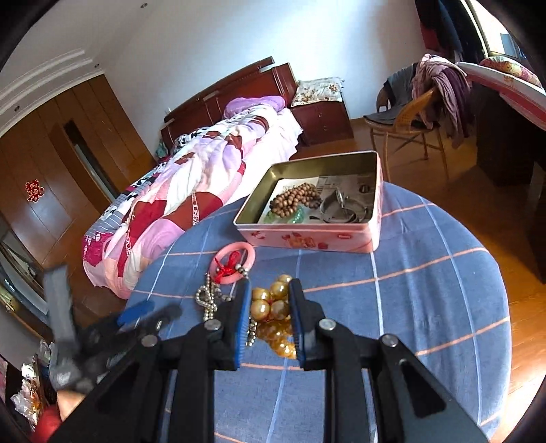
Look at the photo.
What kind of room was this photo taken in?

A bedroom

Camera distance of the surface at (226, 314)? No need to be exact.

About 3in from the camera.

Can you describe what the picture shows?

A black gripper reaches over a blue striped cloth holding bead jewellery and an open tin, with a bed and a wooden chair in the background.

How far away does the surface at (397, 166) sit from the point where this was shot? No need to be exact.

49in or so.

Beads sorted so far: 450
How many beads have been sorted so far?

So far, 450 beads have been sorted.

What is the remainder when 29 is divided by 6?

The remainder is 5

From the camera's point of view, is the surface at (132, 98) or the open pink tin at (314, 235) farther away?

The surface at (132, 98).

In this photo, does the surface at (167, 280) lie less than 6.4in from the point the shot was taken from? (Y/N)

N.

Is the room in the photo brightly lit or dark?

Bright

